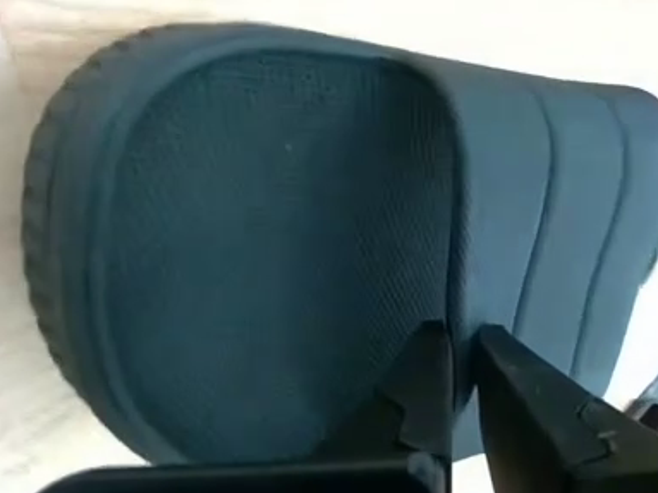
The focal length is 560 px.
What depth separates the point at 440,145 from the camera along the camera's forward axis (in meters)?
0.105

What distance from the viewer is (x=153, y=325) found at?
0.105m

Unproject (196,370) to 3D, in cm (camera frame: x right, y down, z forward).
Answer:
(-2.4, 2.3, 11.0)

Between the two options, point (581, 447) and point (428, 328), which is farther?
point (428, 328)

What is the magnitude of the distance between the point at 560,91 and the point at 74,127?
0.098 m

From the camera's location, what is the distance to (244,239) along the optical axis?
10.9 cm

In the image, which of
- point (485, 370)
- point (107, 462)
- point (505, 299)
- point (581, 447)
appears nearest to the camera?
point (581, 447)

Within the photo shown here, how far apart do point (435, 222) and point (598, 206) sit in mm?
49

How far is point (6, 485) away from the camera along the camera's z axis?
0.400 ft

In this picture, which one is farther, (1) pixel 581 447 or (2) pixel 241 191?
(2) pixel 241 191

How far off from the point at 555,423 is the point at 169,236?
71 mm

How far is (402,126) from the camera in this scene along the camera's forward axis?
0.351 ft

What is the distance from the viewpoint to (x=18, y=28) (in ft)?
0.318

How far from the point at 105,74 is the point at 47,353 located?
5.6 centimetres

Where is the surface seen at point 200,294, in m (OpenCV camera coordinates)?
(-0.023, 0.009, 0.107)

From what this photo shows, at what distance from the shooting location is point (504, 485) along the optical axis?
3.21 inches

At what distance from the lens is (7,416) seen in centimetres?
11.8

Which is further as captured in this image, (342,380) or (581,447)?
(342,380)

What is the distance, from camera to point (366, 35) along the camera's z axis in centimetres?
13.7

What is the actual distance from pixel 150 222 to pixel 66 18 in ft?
0.121

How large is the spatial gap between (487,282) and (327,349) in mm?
35

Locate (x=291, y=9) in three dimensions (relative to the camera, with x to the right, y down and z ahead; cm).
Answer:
(-0.8, -5.2, 12.4)

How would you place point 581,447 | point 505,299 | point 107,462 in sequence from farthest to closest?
point 107,462, point 505,299, point 581,447
